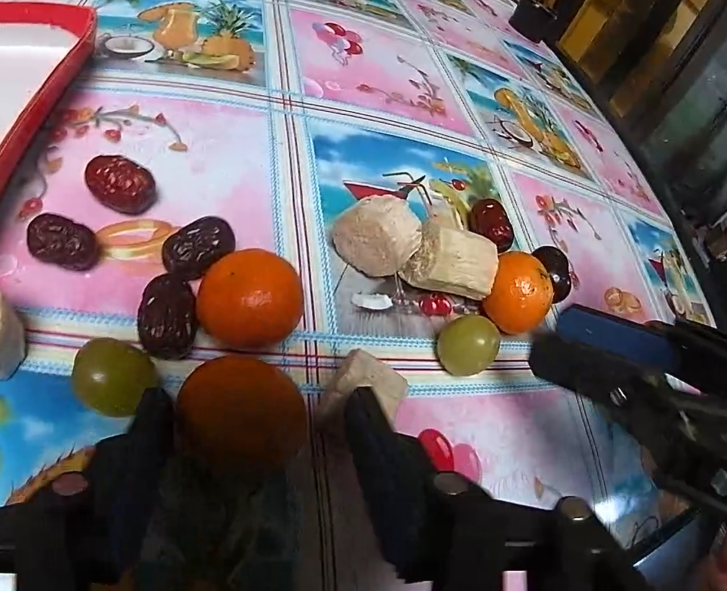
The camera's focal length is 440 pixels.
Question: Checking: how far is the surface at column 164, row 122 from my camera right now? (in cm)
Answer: 18.4 cm

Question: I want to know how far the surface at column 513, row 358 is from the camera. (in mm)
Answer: 199 mm

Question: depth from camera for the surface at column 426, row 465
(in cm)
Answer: 9.0 cm

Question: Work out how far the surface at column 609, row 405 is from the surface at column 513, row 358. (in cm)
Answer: 7.2 cm

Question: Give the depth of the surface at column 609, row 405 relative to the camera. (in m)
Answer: 0.129 m

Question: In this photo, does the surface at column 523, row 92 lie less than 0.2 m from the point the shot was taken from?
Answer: no

